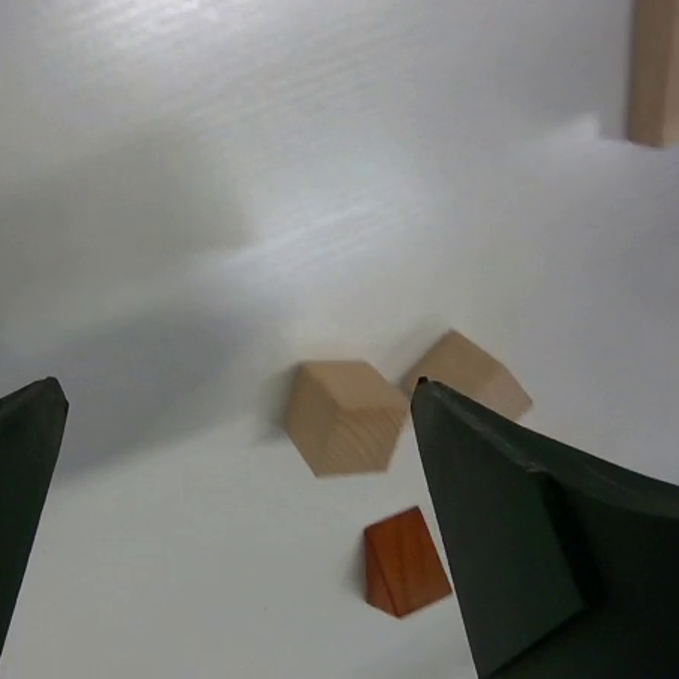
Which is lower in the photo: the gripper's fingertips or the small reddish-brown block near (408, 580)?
the small reddish-brown block near (408, 580)
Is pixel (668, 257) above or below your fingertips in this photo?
above
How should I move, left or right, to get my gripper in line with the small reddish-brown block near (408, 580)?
right
